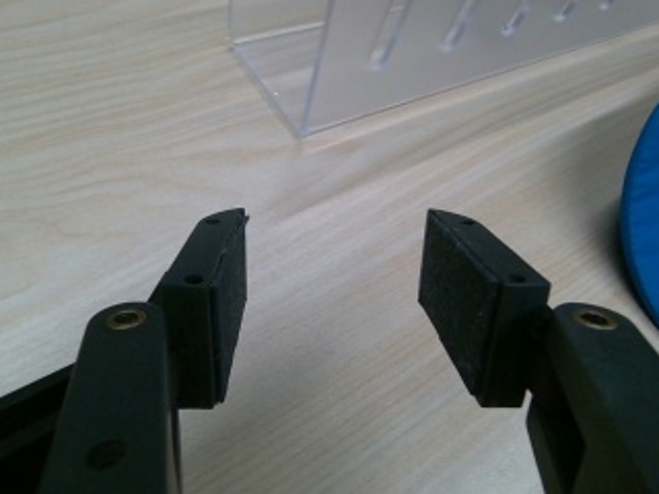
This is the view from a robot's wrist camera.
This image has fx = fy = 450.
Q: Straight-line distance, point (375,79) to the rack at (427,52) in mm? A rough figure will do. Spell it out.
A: twenty-five millimetres
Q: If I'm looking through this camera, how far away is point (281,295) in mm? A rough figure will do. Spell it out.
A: one hundred forty-seven millimetres
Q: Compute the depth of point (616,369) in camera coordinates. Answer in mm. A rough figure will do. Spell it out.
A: sixty-three millimetres
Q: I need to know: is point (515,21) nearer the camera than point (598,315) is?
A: no
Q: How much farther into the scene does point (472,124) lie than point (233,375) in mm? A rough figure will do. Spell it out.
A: eighty-six millimetres
